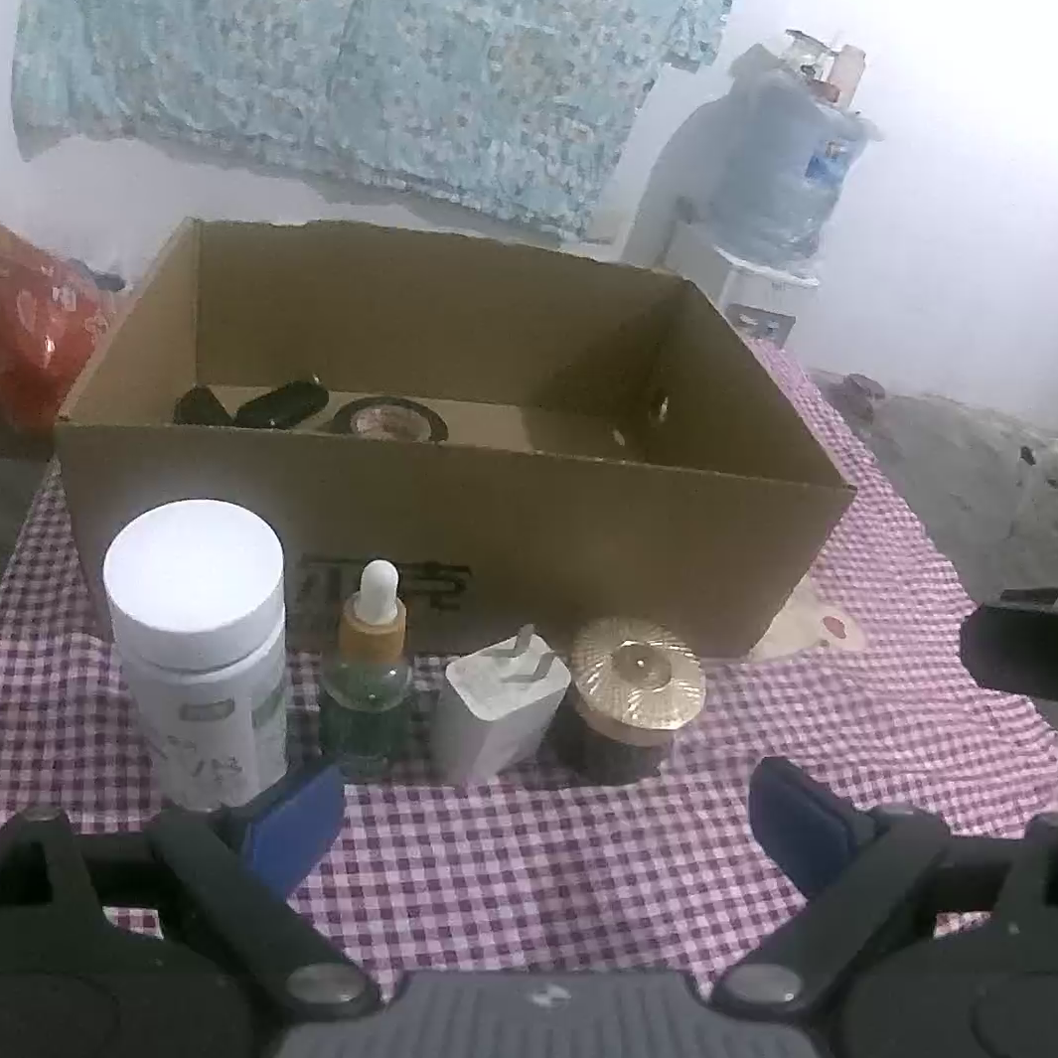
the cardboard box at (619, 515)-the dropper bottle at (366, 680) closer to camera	The dropper bottle.
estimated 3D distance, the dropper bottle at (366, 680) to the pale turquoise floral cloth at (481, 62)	56 in.
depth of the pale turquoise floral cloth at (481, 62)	46 in.
